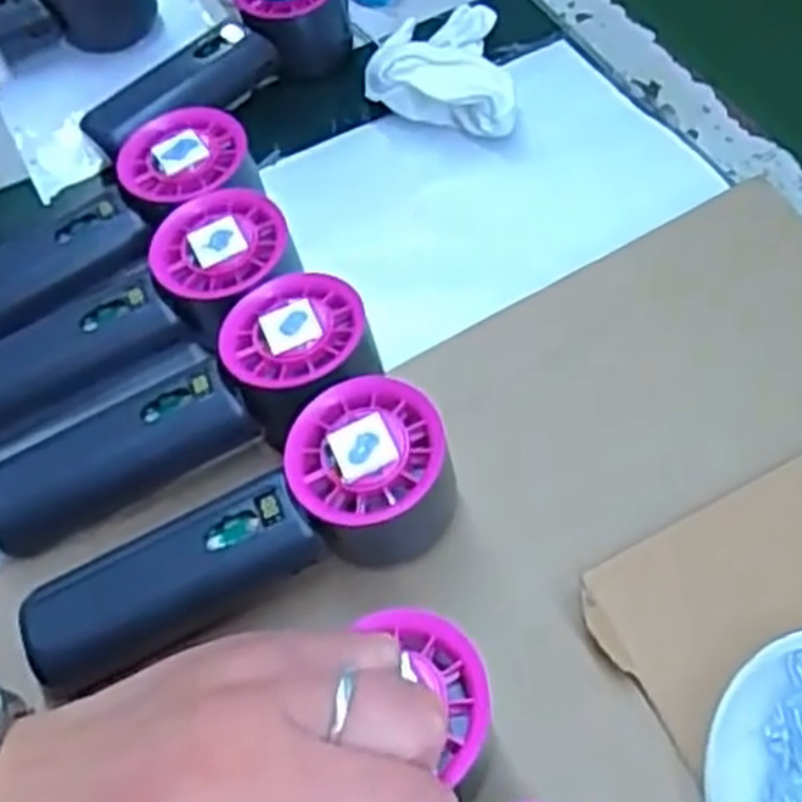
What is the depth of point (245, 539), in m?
0.333
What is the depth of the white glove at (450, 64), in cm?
54.1
